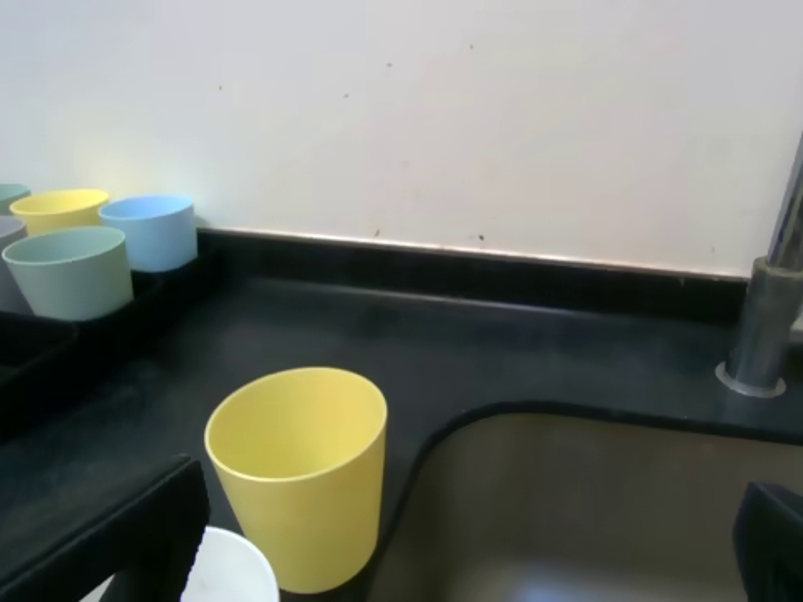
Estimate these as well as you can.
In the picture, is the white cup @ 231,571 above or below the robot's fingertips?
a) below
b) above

a)

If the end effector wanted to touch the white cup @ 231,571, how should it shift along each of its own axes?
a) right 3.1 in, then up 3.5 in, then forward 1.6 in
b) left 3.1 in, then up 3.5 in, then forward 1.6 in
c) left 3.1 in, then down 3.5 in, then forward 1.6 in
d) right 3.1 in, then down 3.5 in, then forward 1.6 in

c)

